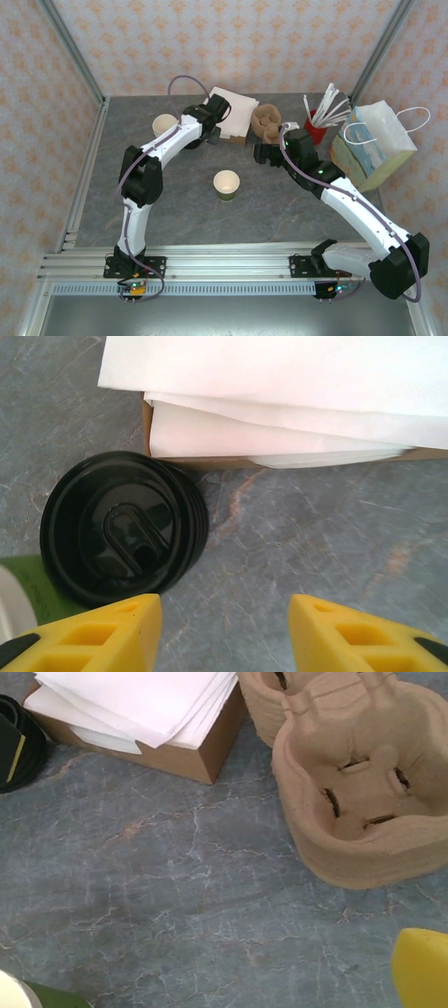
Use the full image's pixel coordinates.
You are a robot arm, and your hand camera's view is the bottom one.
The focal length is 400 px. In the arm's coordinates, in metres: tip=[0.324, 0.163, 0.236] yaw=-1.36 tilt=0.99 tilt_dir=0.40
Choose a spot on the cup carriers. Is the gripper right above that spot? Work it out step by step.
Cup carriers: pixel (371, 779)
Spot straight below the gripper: (276, 994)
Error right in the picture ~ 0.080 m
Error up in the picture ~ 0.123 m
Picture right, in the arm's axes = (cos(yaw), sin(yaw)) = (cos(-1.36), sin(-1.36)) = (0.209, -0.978)
Picture up, in the arm's axes = (-sin(yaw), cos(yaw)) = (0.978, 0.209)
Move = error right * picture right + error up * picture up = 0.080 * (0.209, -0.978) + 0.123 * (0.978, 0.209) = (0.137, -0.053) m
Goal = tip + move = (0.324, 0.163) + (0.137, -0.053) = (0.461, 0.110) m
Length of the move = sqrt(0.137**2 + (-0.053)**2) = 0.147 m
Lined up (within 0.02 m)? 0.147 >= 0.02, so no
